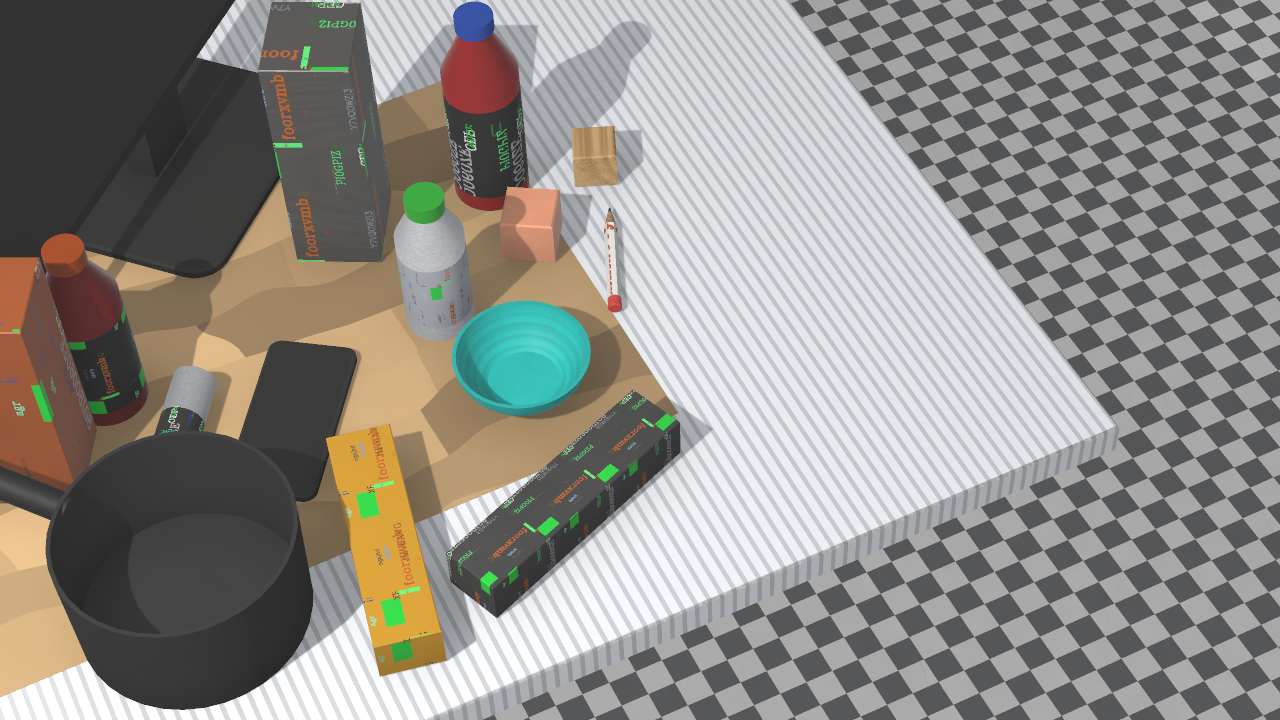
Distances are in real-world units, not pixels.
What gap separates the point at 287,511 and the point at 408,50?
52.3cm

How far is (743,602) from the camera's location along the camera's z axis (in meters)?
1.729

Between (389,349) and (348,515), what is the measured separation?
0.611ft

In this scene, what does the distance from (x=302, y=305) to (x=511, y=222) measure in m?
0.175

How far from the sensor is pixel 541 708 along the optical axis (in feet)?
8.854

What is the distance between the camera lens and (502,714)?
269.5 cm

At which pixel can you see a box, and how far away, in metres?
[386, 551], 1.695 metres

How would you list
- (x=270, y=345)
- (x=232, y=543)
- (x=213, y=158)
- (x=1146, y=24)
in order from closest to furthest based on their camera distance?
(x=232, y=543) < (x=270, y=345) < (x=213, y=158) < (x=1146, y=24)

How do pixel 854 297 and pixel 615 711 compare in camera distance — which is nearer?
pixel 854 297

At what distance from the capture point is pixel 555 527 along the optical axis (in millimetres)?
1704

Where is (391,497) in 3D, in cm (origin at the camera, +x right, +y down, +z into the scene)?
(-17.6, 9.7, 172.4)

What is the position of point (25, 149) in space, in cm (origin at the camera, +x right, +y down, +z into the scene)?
(-43.8, -15.0, 173.5)

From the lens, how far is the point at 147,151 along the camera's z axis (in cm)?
194.4

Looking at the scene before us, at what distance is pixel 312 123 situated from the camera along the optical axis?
1796 millimetres

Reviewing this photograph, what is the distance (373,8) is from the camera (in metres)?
2.100

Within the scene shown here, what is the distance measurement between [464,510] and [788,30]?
55.5cm

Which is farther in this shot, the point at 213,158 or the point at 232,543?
the point at 213,158

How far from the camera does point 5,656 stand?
169.5 cm
